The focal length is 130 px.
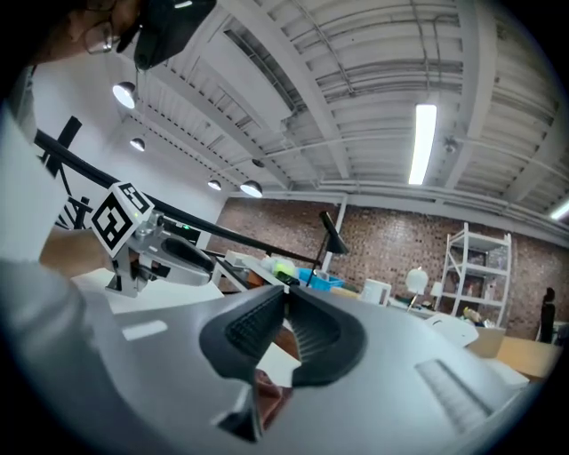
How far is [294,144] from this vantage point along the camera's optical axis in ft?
7.105

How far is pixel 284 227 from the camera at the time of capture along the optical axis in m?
3.615

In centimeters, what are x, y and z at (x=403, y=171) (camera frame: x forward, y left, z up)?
(192.9, -216.6, 92.3)

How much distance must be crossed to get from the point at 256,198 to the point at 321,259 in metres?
3.322

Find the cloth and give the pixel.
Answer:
[272,395]

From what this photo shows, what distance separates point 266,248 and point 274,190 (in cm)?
317.3

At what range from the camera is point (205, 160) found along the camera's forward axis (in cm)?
461.4

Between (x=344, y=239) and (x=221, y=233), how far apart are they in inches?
90.58

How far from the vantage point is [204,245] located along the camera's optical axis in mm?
5834

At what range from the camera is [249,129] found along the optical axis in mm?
2500

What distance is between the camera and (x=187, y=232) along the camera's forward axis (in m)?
5.321

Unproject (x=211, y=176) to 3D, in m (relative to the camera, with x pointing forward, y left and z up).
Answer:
(5.225, 3.227, 1.972)

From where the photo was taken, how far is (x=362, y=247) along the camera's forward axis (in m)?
2.310

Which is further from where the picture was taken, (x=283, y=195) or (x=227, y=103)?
(x=283, y=195)

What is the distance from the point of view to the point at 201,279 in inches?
6.29

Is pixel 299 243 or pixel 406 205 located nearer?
pixel 406 205

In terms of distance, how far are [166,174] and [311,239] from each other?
5786 mm

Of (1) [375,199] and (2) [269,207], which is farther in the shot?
(2) [269,207]
